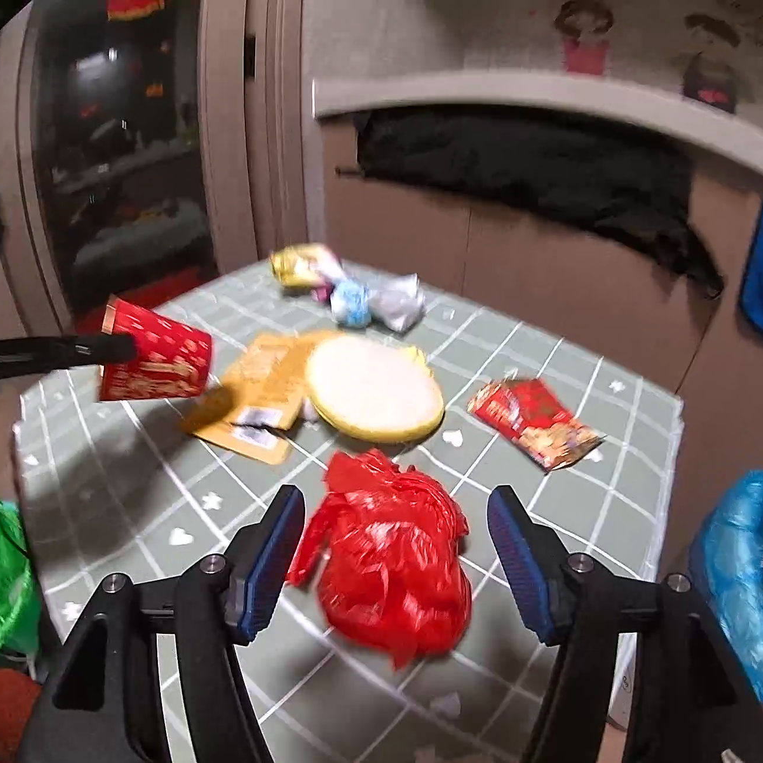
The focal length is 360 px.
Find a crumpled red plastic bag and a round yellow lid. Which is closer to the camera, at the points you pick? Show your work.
Crumpled red plastic bag: at (398, 558), depth ≈ 13.4 cm
Round yellow lid: at (374, 394), depth ≈ 24.7 cm
Compare the depths: 13.4 < 24.7
Closer: crumpled red plastic bag
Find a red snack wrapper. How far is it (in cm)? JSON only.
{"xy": [533, 423], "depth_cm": 25.3}
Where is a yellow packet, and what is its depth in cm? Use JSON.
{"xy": [263, 388], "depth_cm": 28.4}
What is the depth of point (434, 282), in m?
0.725
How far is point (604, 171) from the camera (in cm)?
35.9
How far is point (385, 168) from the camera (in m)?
0.653
